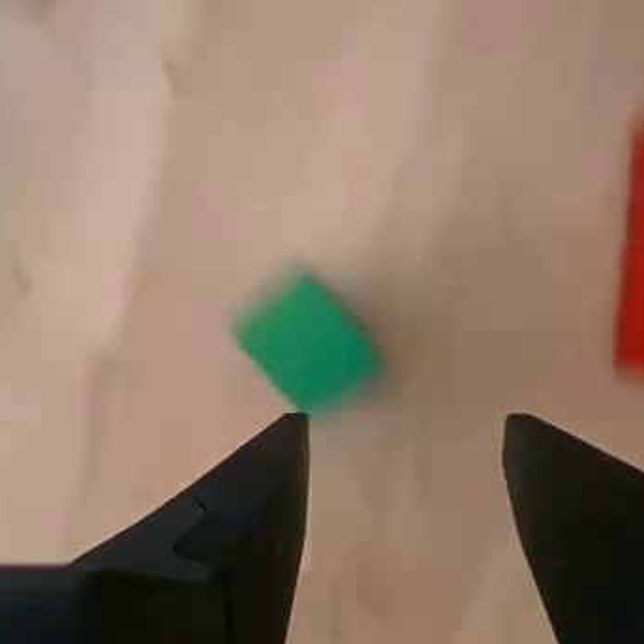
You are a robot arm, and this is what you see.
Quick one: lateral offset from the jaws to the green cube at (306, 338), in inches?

Around 0.9 in to the left.

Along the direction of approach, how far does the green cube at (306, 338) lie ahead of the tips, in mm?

Around 72 mm to go.

